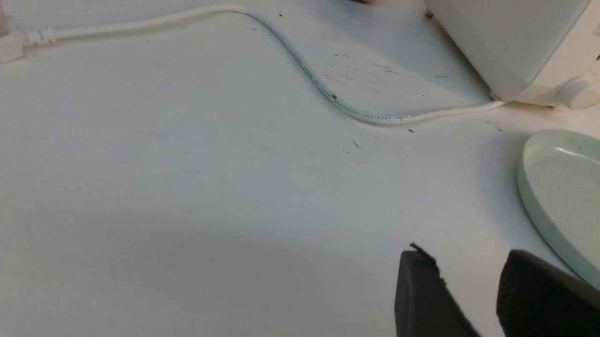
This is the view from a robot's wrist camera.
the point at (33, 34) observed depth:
28.0 centimetres.
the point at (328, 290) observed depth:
22.2 centimetres.
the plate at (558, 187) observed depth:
35.1 centimetres.
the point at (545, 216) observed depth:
30.6 centimetres.
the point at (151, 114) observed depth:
27.0 centimetres.
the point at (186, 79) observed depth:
30.5 centimetres.
